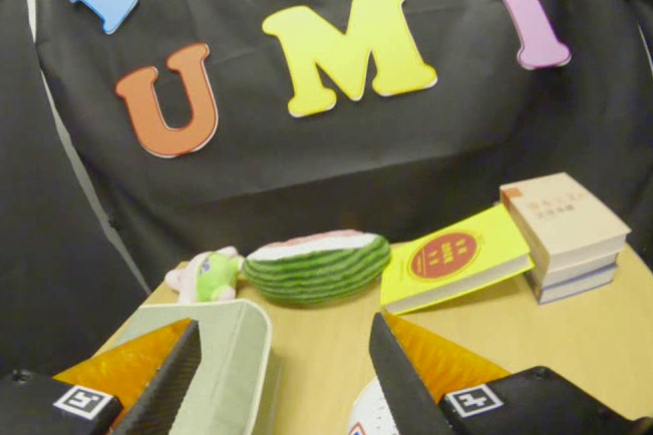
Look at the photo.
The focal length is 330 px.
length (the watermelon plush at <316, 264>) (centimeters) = 29
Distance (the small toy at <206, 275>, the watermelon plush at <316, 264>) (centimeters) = 25
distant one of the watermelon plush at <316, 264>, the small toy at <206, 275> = small toy
